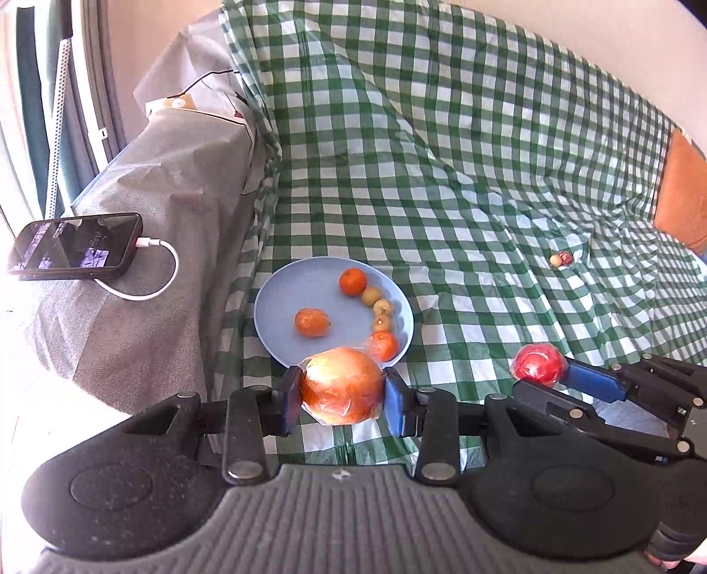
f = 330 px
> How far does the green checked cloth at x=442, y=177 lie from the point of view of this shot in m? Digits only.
0.644
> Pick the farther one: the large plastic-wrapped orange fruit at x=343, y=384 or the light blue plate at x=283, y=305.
light blue plate
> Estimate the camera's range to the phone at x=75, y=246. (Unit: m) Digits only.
0.224
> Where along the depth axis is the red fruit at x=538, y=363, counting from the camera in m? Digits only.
0.165
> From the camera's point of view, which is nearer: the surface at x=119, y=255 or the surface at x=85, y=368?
surface at x=85, y=368
